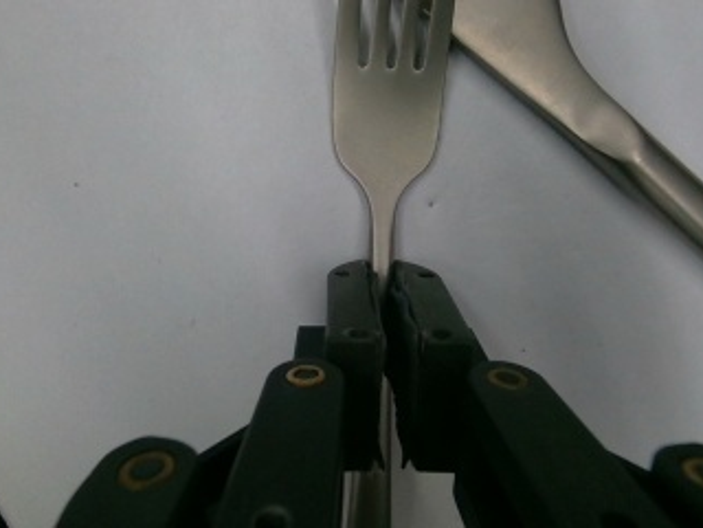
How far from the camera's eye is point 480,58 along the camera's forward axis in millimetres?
103

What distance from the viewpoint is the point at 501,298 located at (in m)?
0.112

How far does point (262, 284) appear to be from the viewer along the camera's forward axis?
10.7 cm

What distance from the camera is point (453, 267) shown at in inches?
4.35

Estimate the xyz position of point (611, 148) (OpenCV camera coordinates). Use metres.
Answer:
(0.057, -0.025, 0.106)

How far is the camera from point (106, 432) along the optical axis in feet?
0.356

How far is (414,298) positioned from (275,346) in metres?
0.041

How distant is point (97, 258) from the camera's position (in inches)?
4.09

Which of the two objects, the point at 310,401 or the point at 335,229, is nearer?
the point at 310,401

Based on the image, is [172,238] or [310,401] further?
[172,238]

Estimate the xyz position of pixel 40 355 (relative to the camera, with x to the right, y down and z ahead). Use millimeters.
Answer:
(-71, 21, 105)

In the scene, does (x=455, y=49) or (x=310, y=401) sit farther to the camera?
(x=455, y=49)

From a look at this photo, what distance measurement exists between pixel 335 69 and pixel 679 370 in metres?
0.107

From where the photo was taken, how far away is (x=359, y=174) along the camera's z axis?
0.344ft

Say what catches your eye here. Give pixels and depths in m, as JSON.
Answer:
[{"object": "knife", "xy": [635, 155], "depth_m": 0.107}, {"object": "fork", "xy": [389, 100], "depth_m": 0.103}]

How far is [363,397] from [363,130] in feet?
0.191

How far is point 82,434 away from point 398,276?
0.082m

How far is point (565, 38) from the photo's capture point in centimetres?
10.5
